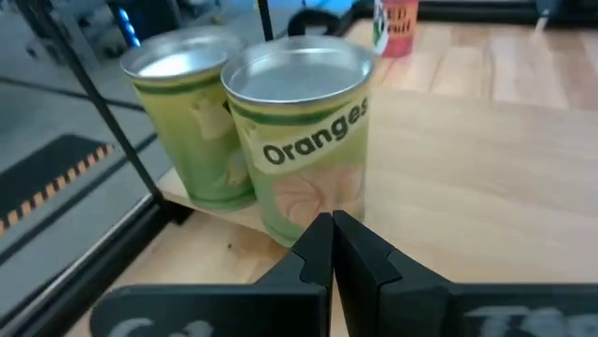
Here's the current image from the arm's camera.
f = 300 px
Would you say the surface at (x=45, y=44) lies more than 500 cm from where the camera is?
no
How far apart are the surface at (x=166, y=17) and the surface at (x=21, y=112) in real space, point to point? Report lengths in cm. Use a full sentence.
The surface at (x=166, y=17) and the surface at (x=21, y=112) sit about 146.8 cm from each other.
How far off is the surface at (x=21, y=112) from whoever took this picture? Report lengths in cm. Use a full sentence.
Looking through the camera, the surface at (x=21, y=112) is about 226.3 cm away.
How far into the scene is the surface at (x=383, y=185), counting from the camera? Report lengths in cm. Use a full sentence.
The z-distance from the camera to the surface at (x=383, y=185) is 21.4 cm.
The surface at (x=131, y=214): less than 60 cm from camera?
yes
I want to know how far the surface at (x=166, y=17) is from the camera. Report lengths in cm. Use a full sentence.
Seen from the camera, the surface at (x=166, y=17) lies at a depth of 289.5 cm.
